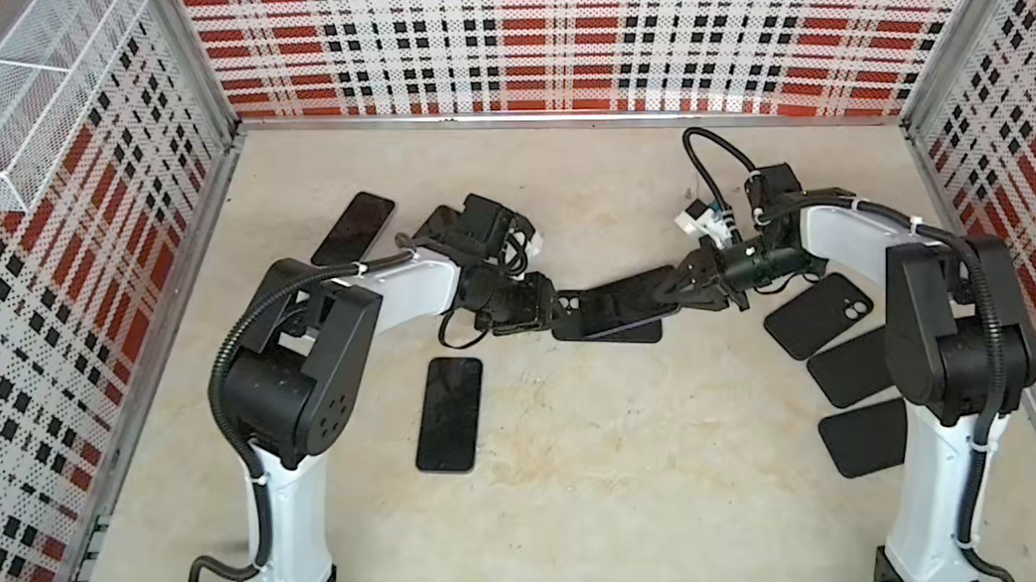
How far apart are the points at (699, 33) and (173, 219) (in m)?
0.88
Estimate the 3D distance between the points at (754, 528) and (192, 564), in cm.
59.5
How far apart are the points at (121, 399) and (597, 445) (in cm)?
63.3
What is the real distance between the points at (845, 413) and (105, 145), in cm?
100.8
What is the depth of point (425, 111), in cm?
128.4
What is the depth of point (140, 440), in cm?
90.0
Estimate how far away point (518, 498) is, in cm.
84.7
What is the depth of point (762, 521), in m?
0.83
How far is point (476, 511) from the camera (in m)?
0.84
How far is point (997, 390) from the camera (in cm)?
51.8
